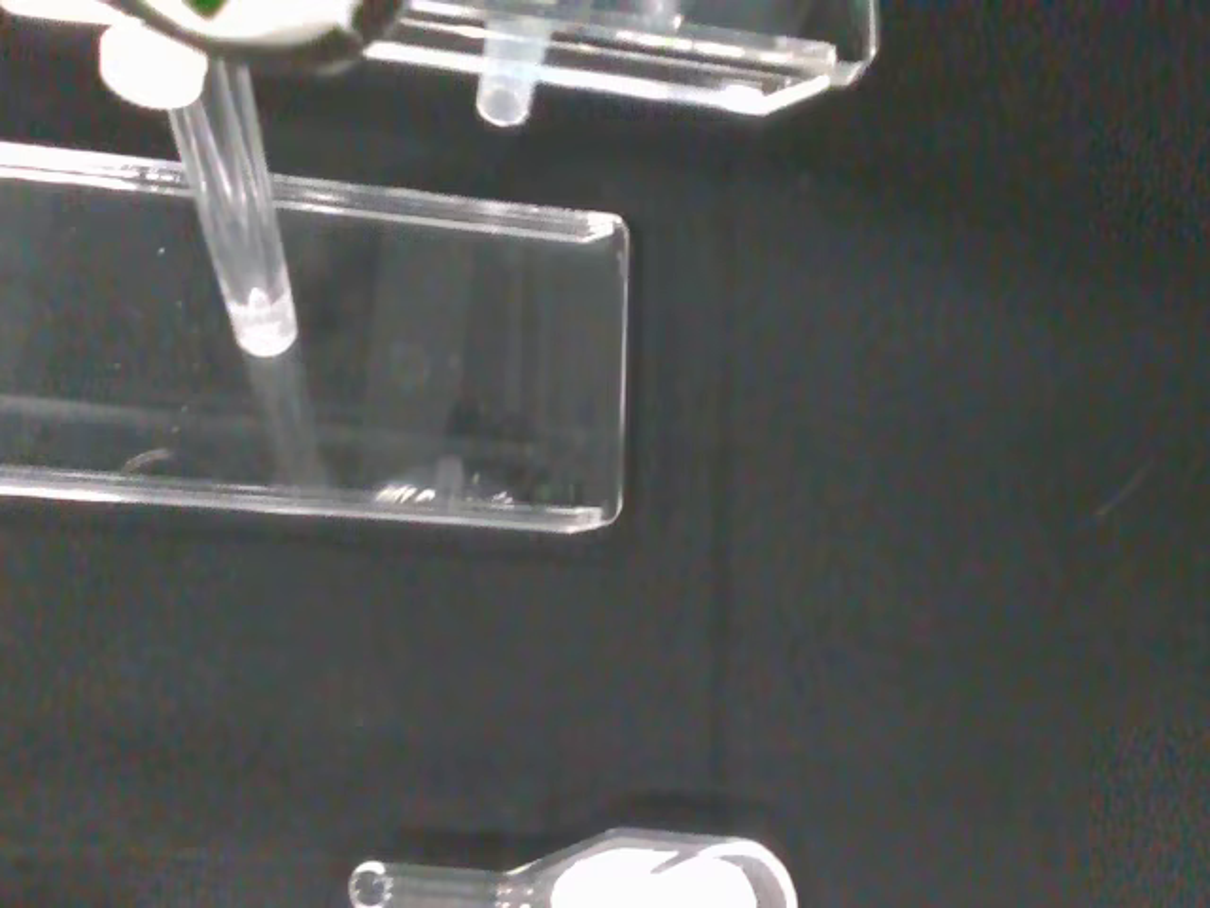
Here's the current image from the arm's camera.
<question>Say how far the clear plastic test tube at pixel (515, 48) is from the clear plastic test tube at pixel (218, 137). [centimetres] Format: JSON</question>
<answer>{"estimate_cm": 9.5}</answer>
